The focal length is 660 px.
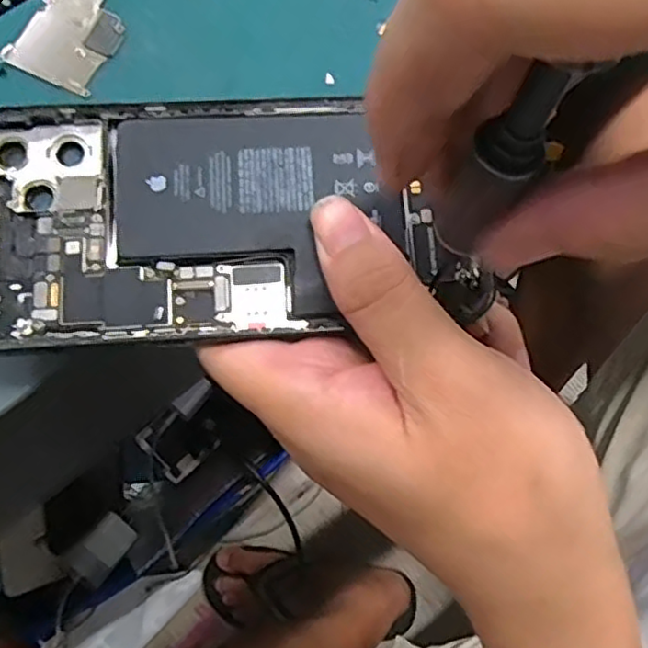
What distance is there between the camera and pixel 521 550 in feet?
0.550

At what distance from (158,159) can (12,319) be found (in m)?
0.065

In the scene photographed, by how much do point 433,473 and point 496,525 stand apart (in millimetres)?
21

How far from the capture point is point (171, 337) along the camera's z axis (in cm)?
19.6

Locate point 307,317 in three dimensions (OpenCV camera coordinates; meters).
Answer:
(-0.005, -0.002, 0.198)

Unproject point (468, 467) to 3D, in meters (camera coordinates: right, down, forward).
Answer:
(0.037, 0.036, 0.166)

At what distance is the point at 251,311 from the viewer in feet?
0.652

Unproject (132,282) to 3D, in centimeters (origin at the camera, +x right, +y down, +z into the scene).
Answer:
(-5.7, -1.2, 20.0)

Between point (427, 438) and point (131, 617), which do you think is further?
point (131, 617)

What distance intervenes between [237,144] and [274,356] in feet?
0.229

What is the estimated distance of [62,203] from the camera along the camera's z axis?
207 mm

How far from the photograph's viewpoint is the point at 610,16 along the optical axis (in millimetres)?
88

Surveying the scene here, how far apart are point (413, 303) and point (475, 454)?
0.043 m

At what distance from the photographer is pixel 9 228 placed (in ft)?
0.676

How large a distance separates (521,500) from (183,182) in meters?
0.135

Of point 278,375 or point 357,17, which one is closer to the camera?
point 278,375

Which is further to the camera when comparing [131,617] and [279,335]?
[131,617]

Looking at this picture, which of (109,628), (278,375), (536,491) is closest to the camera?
(536,491)

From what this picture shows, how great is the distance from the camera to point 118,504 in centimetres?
67.6

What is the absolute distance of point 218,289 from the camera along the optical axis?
200 mm

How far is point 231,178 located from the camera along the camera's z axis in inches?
8.20

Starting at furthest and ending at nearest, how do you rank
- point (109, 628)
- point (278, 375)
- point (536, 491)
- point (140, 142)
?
point (109, 628) > point (140, 142) > point (278, 375) > point (536, 491)

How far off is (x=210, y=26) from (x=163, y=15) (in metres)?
0.017
